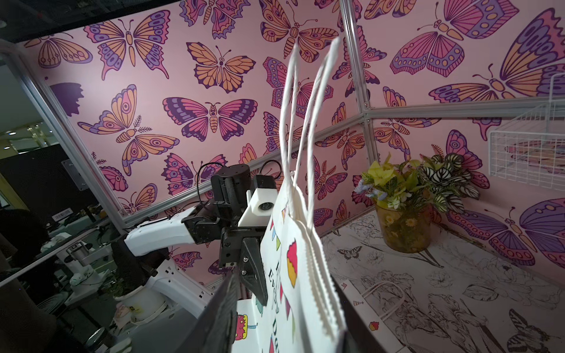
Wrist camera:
<question>Could you estimate how far the surface at (84, 293) is from the camera?</question>
<answer>1032 millimeters</answer>
<question>Could you estimate how far the surface at (73, 304) is from the camera?</question>
<answer>1042 millimeters</answer>
<question>Could you estimate how far the surface at (122, 169) is from the camera?</question>
<answer>677 millimeters</answer>
<question>Could you estimate how far the surface at (468, 33) is from the camera?</question>
<answer>468 millimeters</answer>
<question>Could you estimate how far the surface at (68, 107) is from the camera?</question>
<answer>603 millimeters</answer>
<question>Could you estimate how far the surface at (407, 196) is from the camera?</question>
<answer>630 millimeters</answer>
<question>In this image, is the surface at (347, 112) over 650 millimeters away from the camera? (yes/no)</question>
<answer>Yes</answer>
